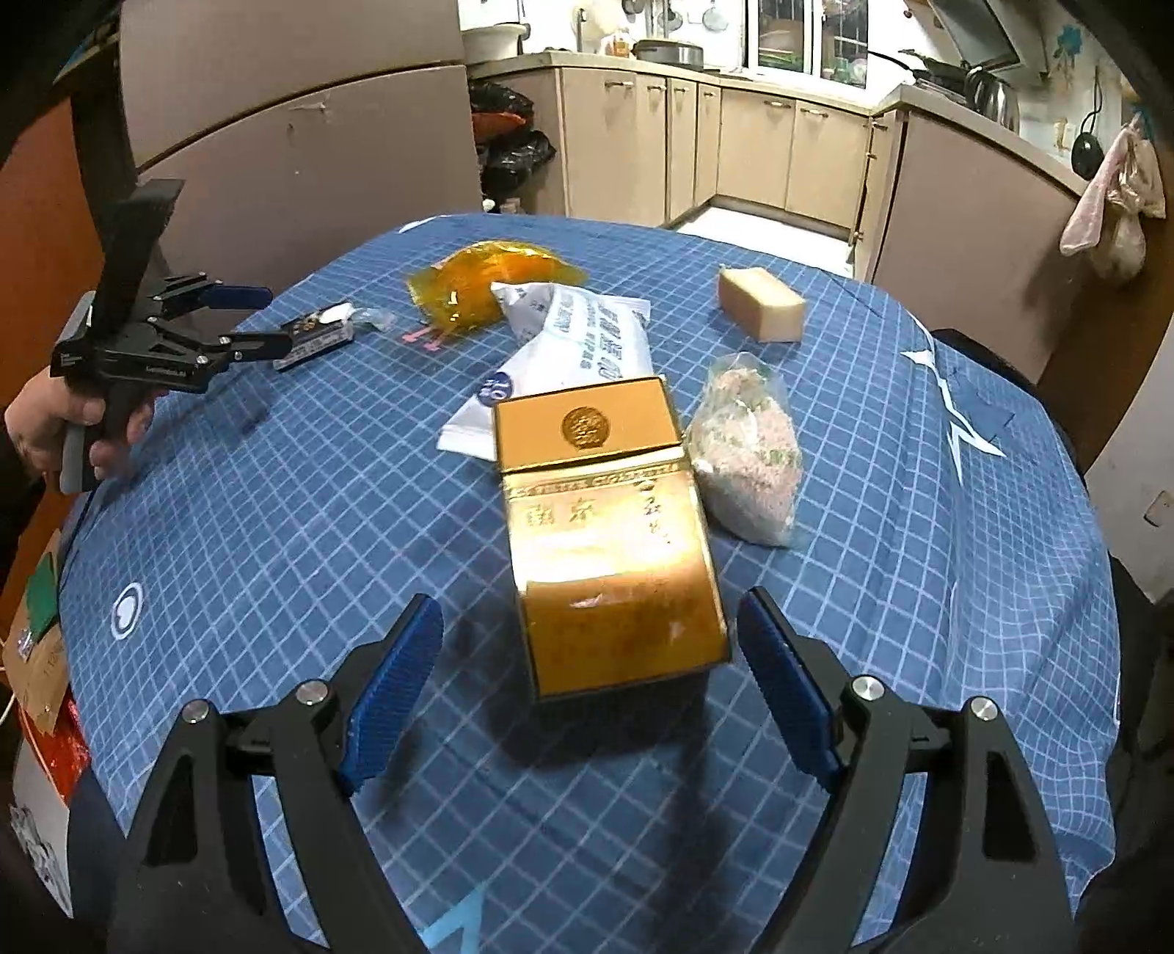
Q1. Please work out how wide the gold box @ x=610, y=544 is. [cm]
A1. 5.4 centimeters

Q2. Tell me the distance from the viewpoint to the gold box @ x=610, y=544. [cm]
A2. 11.9 centimeters

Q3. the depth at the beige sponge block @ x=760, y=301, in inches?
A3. 8.9 inches

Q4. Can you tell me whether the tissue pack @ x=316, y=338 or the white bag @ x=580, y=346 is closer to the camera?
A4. the white bag

